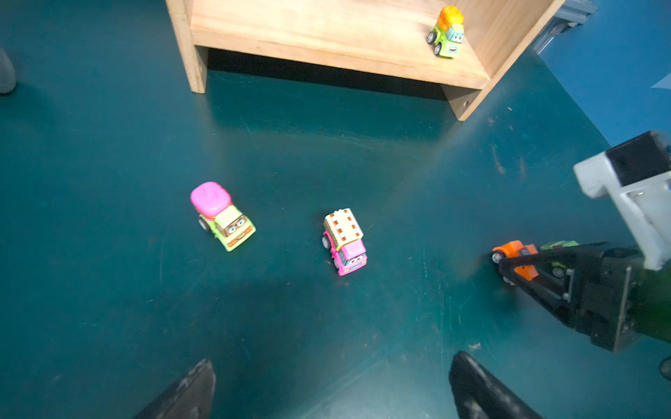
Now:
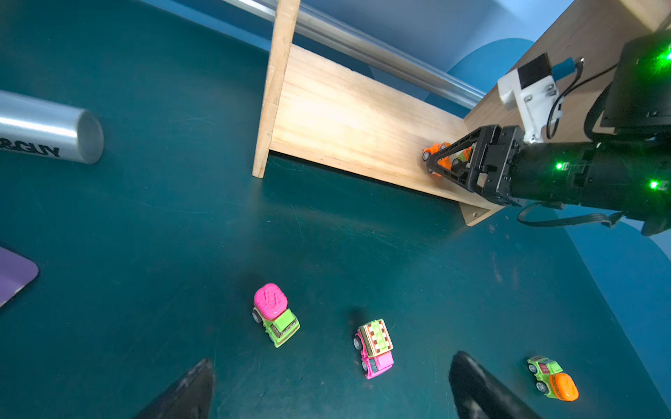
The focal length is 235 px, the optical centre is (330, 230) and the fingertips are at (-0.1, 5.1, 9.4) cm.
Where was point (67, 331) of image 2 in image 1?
out of view
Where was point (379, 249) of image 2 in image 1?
[349, 152]
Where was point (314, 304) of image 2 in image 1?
[274, 209]
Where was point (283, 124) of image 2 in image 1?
[203, 12]
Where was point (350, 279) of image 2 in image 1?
[315, 183]
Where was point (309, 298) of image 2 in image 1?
[267, 204]
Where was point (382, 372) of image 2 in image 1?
[358, 267]
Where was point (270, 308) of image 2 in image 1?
[208, 203]
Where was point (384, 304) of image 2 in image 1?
[358, 205]
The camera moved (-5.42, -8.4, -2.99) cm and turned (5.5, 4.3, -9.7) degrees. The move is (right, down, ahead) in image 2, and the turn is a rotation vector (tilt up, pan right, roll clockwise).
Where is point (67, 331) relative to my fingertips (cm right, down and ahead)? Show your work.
Same point in image 1: out of view, so can't triangulate
Estimated depth ≈ 17.8 cm
Right of the camera ≈ -20.1 cm
Down from the camera ≈ 7.1 cm
Offset = (right, down, depth) - fingertips = (-20.1, 7.1, 17.8) - (-0.1, 5.1, 9.4) = (-20.0, 2.0, 8.4) cm
Between the fingers? no
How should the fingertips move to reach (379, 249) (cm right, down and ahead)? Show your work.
Same point in image 1: (349, 152)
Lens distortion: small, but non-square pixels can throw off triangulation
Estimated depth ≈ 33.1 cm
Right of the camera ≈ 6.9 cm
Down from the camera ≈ 2.5 cm
Offset = (right, down, depth) - fingertips = (6.9, 2.5, 33.1) - (-0.1, 5.1, 9.4) = (7.0, -2.6, 23.7) cm
Between the fingers? no
